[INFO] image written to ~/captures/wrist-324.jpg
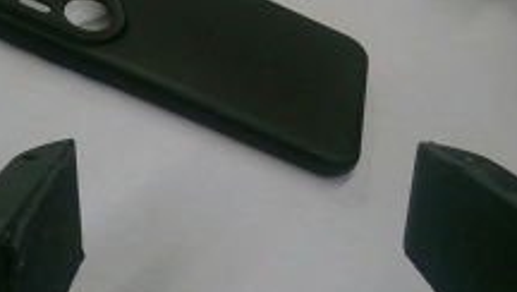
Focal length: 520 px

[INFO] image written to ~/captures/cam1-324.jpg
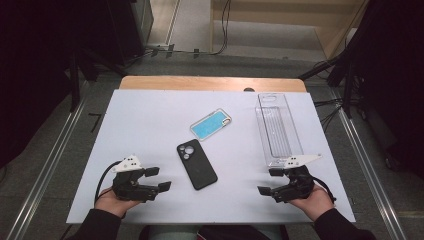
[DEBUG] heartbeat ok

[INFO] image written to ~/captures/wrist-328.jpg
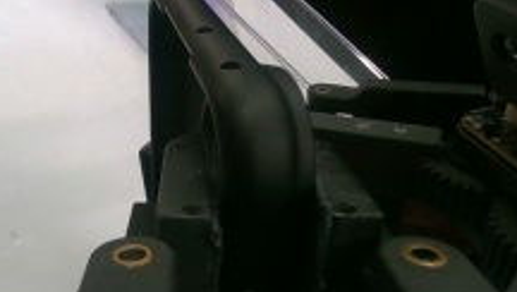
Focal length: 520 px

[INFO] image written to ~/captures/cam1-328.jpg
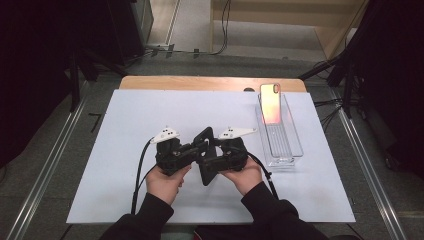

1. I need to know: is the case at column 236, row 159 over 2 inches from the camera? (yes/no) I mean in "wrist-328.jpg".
Yes.
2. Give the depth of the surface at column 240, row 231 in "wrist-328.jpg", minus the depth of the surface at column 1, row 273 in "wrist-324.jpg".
0.9 inches.
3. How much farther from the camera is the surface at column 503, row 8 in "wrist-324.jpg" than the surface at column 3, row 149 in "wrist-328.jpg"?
3.4 inches.
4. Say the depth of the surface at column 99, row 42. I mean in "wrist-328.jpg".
14.4 inches.
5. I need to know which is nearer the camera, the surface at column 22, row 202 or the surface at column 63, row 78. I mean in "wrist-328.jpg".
The surface at column 22, row 202.
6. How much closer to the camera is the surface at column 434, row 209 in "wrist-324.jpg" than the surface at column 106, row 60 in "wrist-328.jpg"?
10.0 inches.
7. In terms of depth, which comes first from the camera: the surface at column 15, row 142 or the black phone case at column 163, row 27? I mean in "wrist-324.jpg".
The surface at column 15, row 142.
